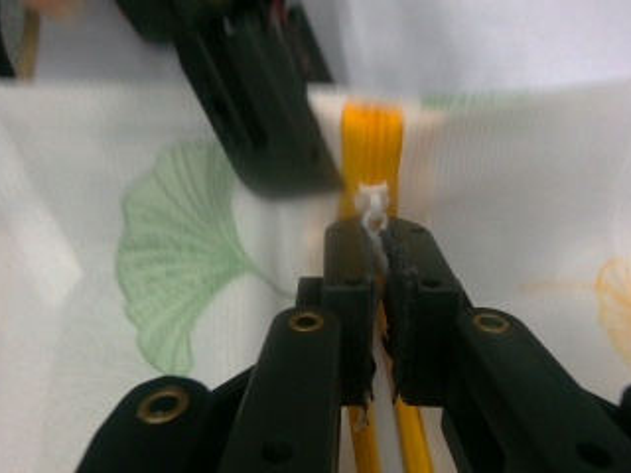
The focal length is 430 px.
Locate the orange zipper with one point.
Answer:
[371,148]

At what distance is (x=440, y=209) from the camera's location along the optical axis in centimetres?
12.0

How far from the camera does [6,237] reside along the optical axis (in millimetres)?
134

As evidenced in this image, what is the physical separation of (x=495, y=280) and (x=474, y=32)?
0.092 m

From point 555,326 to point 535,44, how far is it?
10.1cm

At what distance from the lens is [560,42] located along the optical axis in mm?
150

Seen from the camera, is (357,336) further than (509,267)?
No

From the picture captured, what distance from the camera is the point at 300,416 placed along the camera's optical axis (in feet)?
0.177

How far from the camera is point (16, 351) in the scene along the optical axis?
12.4 centimetres

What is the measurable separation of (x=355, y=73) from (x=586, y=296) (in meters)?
0.099

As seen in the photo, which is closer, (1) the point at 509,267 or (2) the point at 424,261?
(2) the point at 424,261

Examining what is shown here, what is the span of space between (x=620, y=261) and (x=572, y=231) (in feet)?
0.045

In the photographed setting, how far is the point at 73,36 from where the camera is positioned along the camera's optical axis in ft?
0.498

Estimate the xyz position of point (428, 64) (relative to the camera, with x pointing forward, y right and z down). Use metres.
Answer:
(0.147, 0.040, -0.060)

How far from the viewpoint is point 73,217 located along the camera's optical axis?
13.2 centimetres

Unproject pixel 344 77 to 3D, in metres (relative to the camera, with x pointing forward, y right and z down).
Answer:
(0.145, 0.010, -0.054)

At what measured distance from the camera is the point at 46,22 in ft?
0.504

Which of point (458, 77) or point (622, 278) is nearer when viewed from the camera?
point (622, 278)
